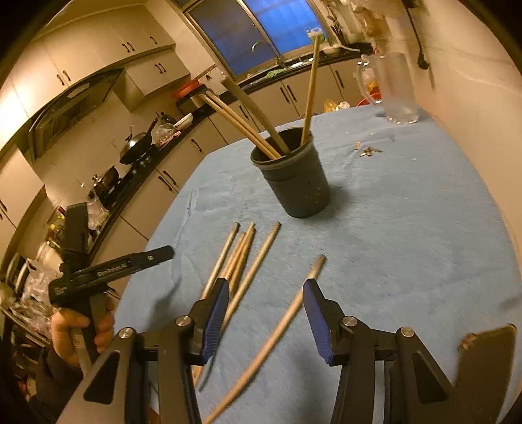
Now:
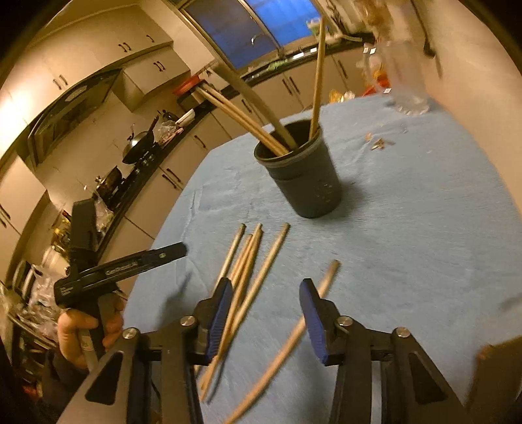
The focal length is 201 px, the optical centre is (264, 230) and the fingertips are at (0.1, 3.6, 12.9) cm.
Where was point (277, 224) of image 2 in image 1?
[270, 223]
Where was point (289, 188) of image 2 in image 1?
[282, 189]
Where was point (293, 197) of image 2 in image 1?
[285, 199]
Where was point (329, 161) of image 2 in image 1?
[319, 166]
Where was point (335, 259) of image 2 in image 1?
[322, 254]
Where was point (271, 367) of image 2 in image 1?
[260, 353]
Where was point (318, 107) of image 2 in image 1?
[310, 117]
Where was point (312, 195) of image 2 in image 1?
[302, 196]
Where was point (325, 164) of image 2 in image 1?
[316, 169]
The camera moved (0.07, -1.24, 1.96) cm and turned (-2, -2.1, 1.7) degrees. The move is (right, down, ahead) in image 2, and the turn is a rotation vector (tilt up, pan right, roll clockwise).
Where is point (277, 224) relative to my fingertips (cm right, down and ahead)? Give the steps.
Same point in image 1: (270, 223)
Lens distortion: small
Corrected for the turn = (270, 223) rotated by (2, 2.1, -1.7) degrees = (277, 216)
Shift in y = 216 - 224 = -8 px, too small to triangulate
Depth by eye: about 27.6 cm
Right of the camera = (x - centre x) * depth / focal length = (277 - 264) * 27.6 / 201 = 1.8 cm
Down from the camera = (y - centre y) * depth / focal length = (224 - 230) * 27.6 / 201 = -0.8 cm
From the fingertips = (right, down, depth) - fingertips = (1.8, -0.8, 27.6) - (0.1, 3.6, 12.9) = (1.7, -4.4, 14.7) cm
Would closing now pinch that exact spot? no
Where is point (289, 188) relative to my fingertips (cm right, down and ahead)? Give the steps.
Same point in image 1: (282, 189)
Lens distortion: small
Corrected for the turn = (282, 189) rotated by (2, 2.1, -1.7) degrees = (288, 181)
Shift in y = 181 - 188 = -7 px, too small to triangulate
Depth by eye: about 22.0 cm
Right of the camera: about 2.9 cm
Down from the camera: about -4.7 cm
From the fingertips = (right, down, depth) - fingertips = (2.9, -4.7, 22.0) - (0.1, 3.6, 12.9) = (2.8, -8.3, 9.1) cm
Would closing now pinch that exact spot? no
